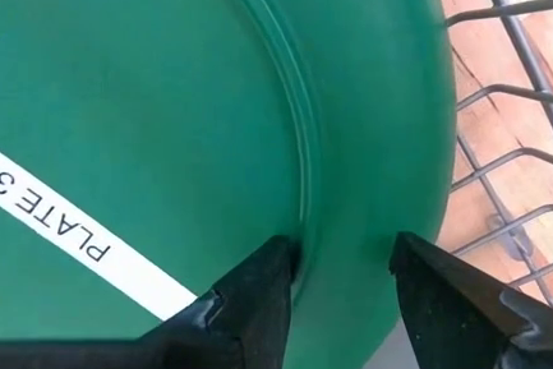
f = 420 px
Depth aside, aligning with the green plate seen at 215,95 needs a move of 34 mm left and 40 mm up.
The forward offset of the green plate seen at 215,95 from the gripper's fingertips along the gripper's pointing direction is 16 mm.
